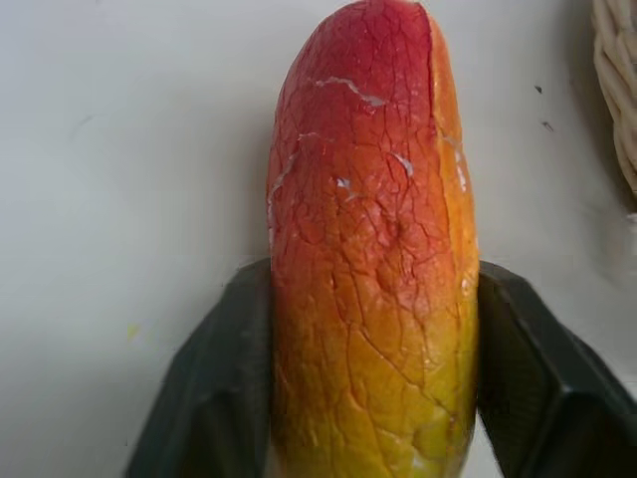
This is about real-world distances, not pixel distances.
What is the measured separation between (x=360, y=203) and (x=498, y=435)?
4.8 centimetres

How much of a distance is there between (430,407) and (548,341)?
0.071 feet

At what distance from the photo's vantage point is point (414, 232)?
0.220ft

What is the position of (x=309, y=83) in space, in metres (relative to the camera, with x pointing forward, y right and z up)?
(0.081, -0.002, 0.033)

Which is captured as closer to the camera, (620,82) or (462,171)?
(462,171)

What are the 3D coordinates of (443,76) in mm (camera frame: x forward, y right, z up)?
(78, 25, 33)

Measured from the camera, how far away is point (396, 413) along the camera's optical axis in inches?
2.49

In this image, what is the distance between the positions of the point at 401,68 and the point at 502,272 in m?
0.045

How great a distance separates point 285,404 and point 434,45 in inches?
2.96

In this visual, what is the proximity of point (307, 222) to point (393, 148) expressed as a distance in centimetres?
2.1

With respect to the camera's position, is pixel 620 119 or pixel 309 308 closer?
pixel 309 308

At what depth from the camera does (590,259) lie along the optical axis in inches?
5.11

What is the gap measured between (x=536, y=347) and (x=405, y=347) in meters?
0.020

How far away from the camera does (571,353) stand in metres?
0.060

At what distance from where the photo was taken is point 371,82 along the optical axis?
0.246 ft

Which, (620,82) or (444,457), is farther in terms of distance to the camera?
(620,82)

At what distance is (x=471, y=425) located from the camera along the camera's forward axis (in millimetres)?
71

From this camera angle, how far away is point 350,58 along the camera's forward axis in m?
0.077

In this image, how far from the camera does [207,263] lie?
114mm

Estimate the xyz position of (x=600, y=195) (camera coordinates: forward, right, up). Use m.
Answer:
(0.134, 0.098, 0.015)

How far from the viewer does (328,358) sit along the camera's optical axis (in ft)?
0.216
